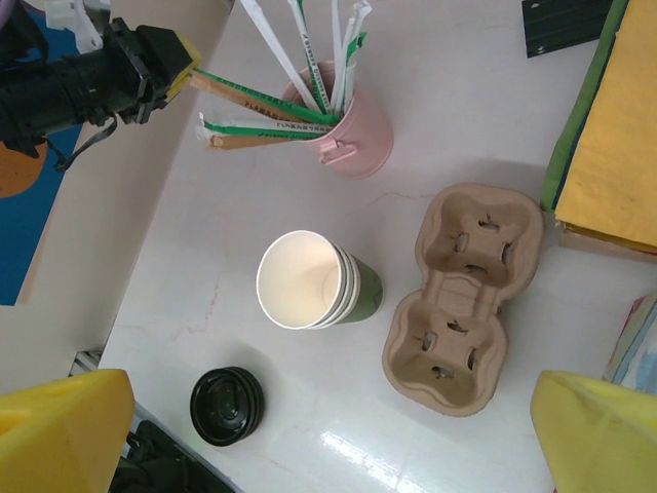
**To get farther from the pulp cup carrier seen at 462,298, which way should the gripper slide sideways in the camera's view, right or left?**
left

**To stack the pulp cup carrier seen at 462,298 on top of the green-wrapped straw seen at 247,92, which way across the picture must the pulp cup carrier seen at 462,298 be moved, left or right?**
left

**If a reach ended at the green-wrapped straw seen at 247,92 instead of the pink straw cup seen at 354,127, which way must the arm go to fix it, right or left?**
right

